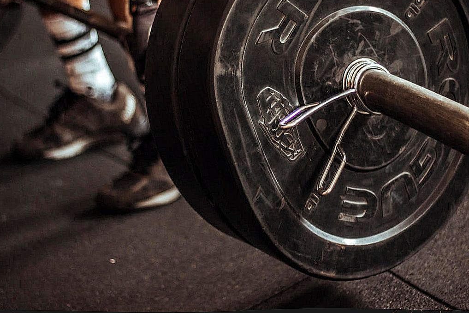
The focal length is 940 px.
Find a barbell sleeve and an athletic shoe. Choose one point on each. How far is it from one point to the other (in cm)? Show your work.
Barbell sleeve: at (437, 117), depth ≈ 98.6 cm
Athletic shoe: at (84, 125), depth ≈ 178.6 cm
Difference in the image plane ≈ 51.0 cm
Depth difference = 178.6 - 98.6 = 80.0 cm
Total distance = √(difference in the image plane² + depth difference²) = √(51.0² + 80.0²) = 94.9 cm
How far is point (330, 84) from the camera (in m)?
1.069
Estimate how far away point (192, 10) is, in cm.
104.3
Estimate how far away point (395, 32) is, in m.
1.094
